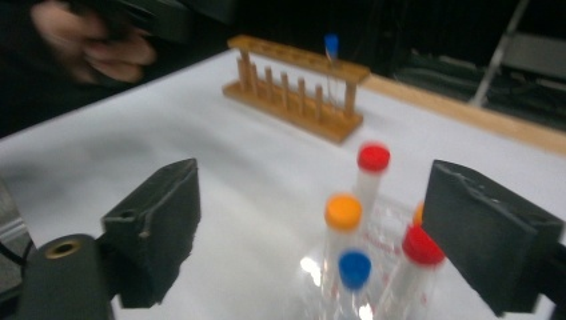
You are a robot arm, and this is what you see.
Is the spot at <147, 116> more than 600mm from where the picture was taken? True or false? False
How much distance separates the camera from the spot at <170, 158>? 39.2cm
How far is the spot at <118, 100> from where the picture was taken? 51.3cm
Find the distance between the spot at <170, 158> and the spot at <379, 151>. 29.3cm
